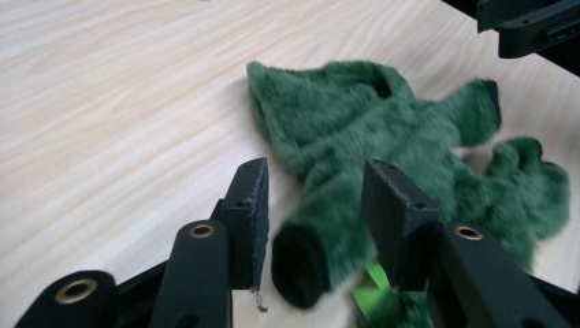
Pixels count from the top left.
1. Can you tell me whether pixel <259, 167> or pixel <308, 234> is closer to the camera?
pixel <259, 167>
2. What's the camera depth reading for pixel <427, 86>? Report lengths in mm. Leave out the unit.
290
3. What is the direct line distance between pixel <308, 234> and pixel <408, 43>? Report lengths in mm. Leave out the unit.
276
